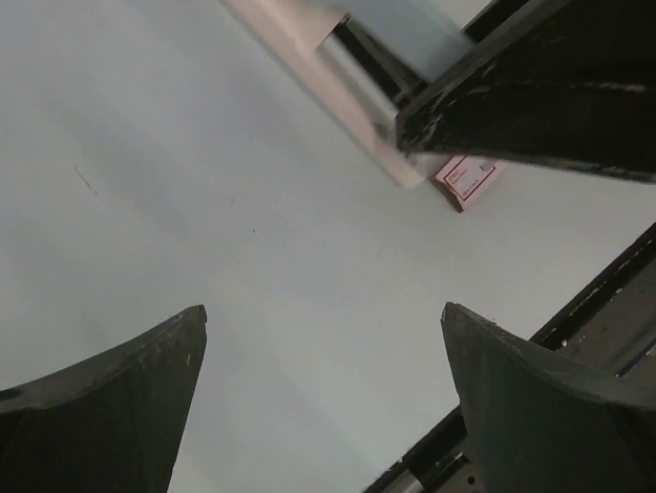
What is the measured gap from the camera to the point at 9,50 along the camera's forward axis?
0.279 meters

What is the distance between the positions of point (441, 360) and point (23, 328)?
0.305 meters

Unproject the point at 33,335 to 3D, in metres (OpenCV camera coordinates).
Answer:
(-0.196, 0.059, 0.273)

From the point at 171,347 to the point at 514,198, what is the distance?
12.87 inches

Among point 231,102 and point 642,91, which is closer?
point 642,91

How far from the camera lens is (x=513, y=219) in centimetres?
35.8

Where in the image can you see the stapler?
[341, 65]

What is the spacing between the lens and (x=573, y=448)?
2.96 inches

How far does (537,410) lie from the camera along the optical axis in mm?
86

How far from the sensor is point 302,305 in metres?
0.315

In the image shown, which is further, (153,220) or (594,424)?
(153,220)

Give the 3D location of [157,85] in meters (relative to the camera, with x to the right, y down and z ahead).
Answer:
(-0.124, -0.117, 0.299)

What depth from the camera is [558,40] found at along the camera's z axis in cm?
10.6

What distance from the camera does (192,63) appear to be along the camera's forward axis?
0.305 m

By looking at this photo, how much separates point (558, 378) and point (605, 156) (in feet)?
0.224

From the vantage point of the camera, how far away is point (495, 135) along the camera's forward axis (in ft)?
0.398

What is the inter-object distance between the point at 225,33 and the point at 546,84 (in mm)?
269

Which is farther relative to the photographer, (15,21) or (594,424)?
(15,21)
